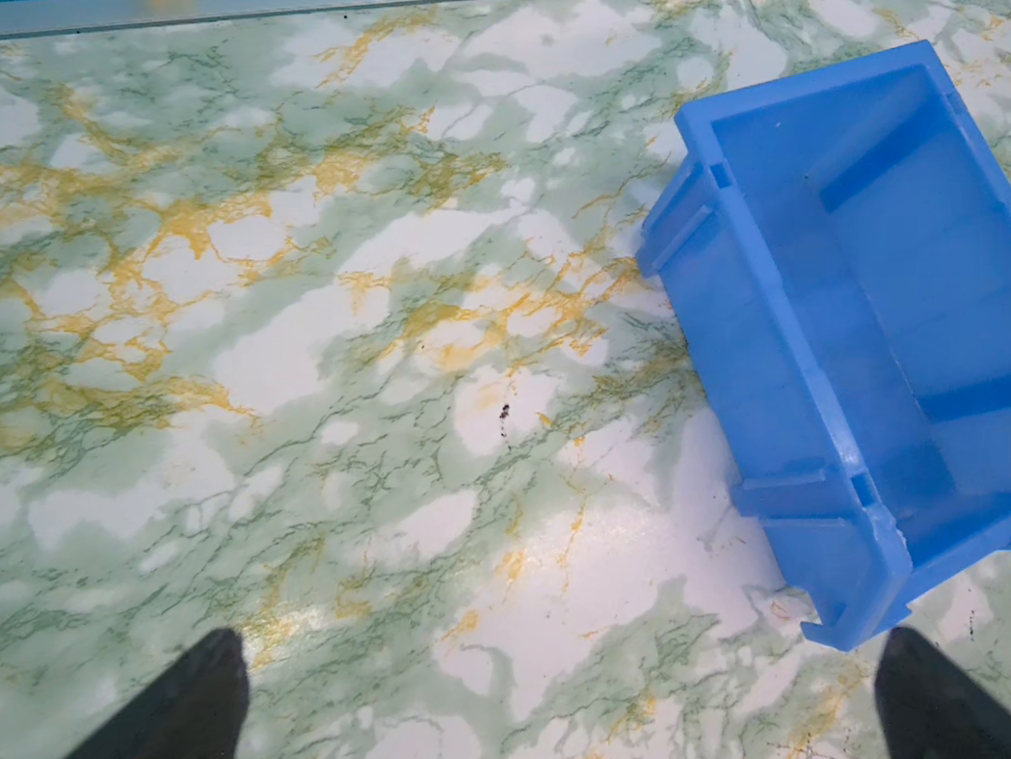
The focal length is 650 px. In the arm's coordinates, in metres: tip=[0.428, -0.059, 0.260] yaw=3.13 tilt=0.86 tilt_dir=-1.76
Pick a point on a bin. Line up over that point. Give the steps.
Bin: at (883, 316)
Going straight down, the gripper lands at: (440, 599)
Gap right in the picture ≈ 0.264 m
Gap up in the picture ≈ 0.149 m
Picture right, in the arm's axes = (cos(yaw), sin(yaw)) = (cos(3.13), sin(3.13)) = (-1.000, 0.012)
Picture up, in the arm's axes = (-sin(yaw), cos(yaw)) = (-0.012, -1.000)
Move = gap right × picture right + gap up × picture up = 0.264 × (-1.000, 0.012) + 0.149 × (-0.012, -1.000) = (-0.266, -0.146) m
Goal = tip + move = (0.428, -0.059) + (-0.266, -0.146) = (0.162, -0.205) m
Length of the move = √((-0.266)² + (-0.146)²) = 0.303 m
Lined up before the move (within 0.02 m)? 0.303 ≥ 0.02, so no
